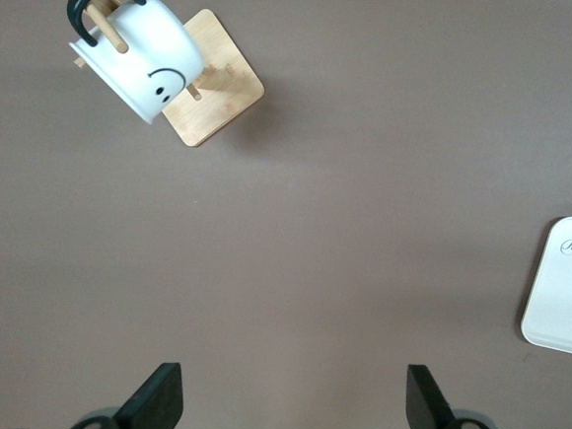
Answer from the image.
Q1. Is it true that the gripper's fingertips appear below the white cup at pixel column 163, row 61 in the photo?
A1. yes

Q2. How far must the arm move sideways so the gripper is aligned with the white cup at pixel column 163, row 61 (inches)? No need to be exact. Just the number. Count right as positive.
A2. -5

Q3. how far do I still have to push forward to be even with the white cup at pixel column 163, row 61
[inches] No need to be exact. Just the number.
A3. 8

